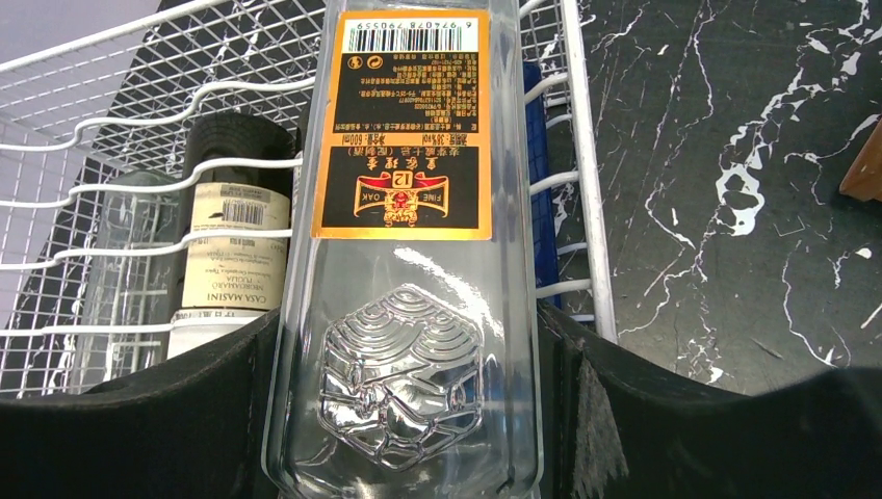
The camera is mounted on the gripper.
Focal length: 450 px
I need the distance between the fingertips and the bottle at (228, 278). In inches, please. 6.5 inches
